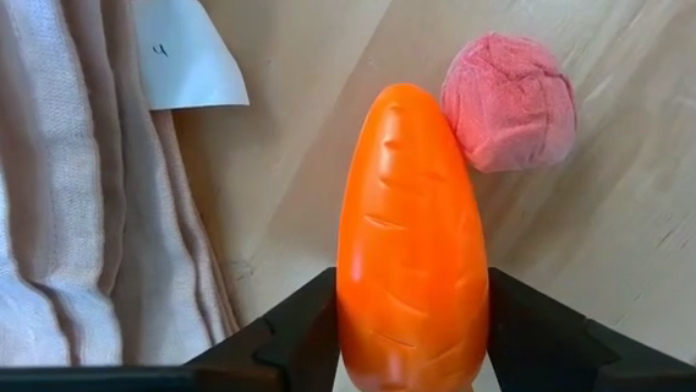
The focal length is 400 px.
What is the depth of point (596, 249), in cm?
11.7
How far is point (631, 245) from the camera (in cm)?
11.6
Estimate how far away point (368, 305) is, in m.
0.085
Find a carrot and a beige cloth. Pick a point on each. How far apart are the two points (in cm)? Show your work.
Carrot: pixel (414, 245), depth ≈ 8.3 cm
Beige cloth: pixel (72, 190), depth ≈ 9.5 cm
Offset in the image plane ≈ 8.3 cm
Depth offset = 9.5 - 8.3 = 1.2 cm
Straight-line distance = sqrt(offset in the image plane^2 + depth offset^2) = sqrt(8.3^2 + 1.2^2) = 8.4 cm
